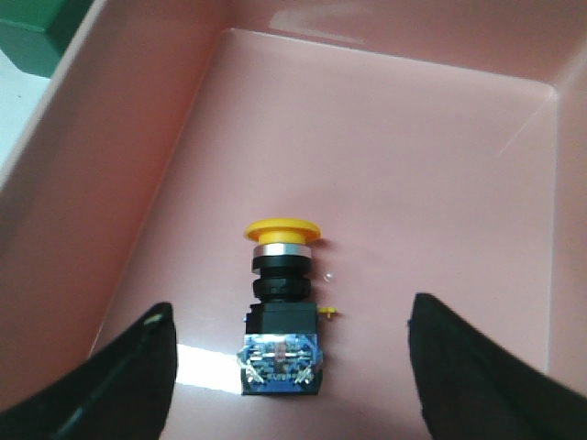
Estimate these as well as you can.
At what distance from the camera does the button at (280,306) appear? Tell me briefly. Depth: 20.9 centimeters.
What's the z-distance of the pink bin at (138,155) from the camera? Tell me briefly. Roughly 23.6 centimeters.
Which is nearer to the camera, would you say: pixel (151,368) or pixel (251,18)? Tell me briefly. Pretty sure it's pixel (151,368).
Am I right that pixel (433,198) is closer to the camera than pixel (28,274), or not? Return a boolean. False
how far between pixel (433,198) and the button at (280,306)
Tell me briefly. I'd say 11.2 centimeters.
I want to know how far pixel (560,76) is from the camera. Tell me briefly. 26.8 centimeters.
what depth is pixel (342,93) at
Tell me briefly. Estimated at 28.7 centimeters.
